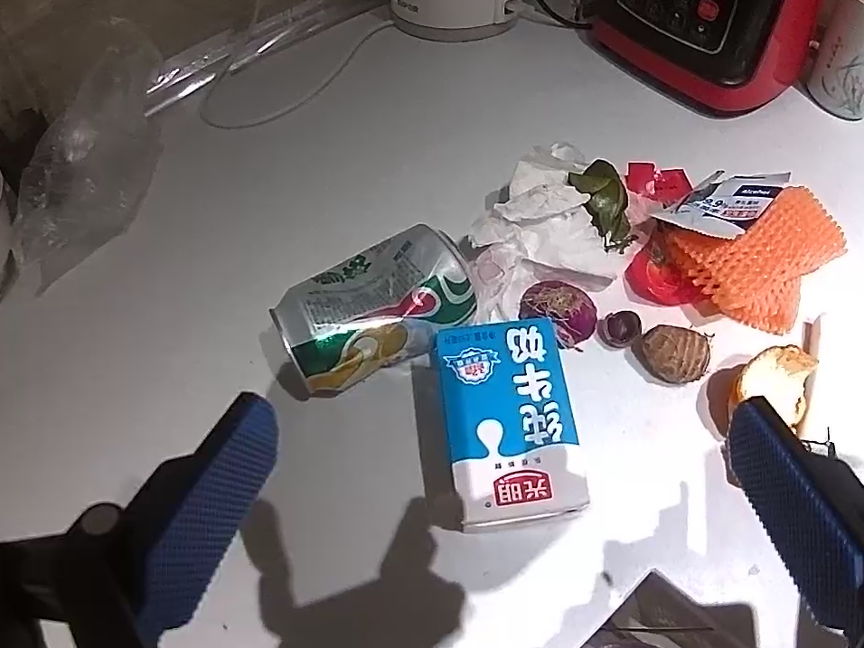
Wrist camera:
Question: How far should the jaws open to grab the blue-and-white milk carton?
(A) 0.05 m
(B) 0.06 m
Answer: B

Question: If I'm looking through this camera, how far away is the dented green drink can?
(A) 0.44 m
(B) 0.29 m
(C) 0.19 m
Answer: B

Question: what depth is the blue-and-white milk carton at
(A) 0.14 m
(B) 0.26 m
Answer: B

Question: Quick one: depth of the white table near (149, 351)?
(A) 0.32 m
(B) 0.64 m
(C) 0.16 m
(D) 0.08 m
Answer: A

